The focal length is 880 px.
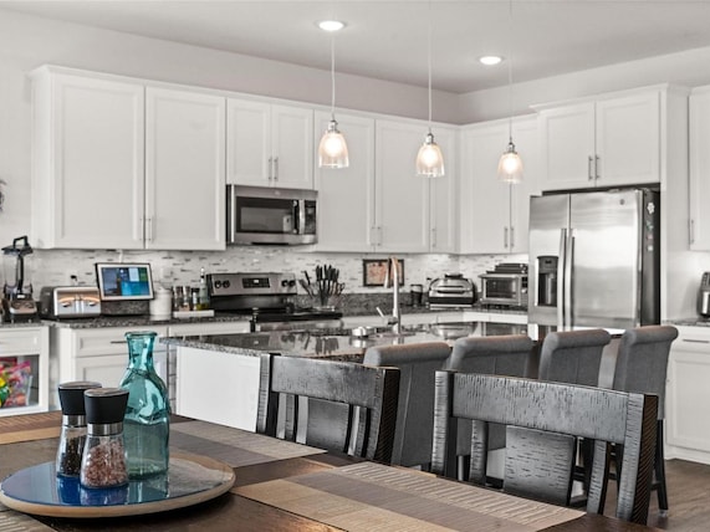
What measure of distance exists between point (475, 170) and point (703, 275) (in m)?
2.16

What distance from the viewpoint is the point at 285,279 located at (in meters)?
6.58

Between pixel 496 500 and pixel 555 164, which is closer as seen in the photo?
pixel 496 500

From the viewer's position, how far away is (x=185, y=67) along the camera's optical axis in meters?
6.25

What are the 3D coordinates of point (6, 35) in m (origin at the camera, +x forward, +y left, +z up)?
(5.45, 2.14, 1.42)

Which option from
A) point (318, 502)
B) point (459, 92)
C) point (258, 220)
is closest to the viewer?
point (318, 502)

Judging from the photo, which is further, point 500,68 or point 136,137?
point 500,68

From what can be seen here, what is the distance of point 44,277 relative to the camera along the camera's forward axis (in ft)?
18.3

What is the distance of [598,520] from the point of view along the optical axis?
1374 millimetres

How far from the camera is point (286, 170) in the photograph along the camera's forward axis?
635cm

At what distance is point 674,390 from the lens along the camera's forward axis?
5.55m

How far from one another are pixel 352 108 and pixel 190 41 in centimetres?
154

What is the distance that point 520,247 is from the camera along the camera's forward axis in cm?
700

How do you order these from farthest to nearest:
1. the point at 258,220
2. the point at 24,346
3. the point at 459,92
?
1. the point at 459,92
2. the point at 258,220
3. the point at 24,346

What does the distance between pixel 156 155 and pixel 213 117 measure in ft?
1.69

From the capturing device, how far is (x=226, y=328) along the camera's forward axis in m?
5.74

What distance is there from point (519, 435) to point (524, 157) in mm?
5479

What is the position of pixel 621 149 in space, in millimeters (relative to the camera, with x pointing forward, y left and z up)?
(5989, -1819, 795)

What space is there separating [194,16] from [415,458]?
3.37m

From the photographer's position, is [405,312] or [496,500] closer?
[496,500]

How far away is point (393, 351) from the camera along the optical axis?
10.0 ft

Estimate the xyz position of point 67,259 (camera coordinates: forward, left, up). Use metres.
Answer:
(5.66, 1.84, 0.04)

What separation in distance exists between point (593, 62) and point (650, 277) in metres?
1.88
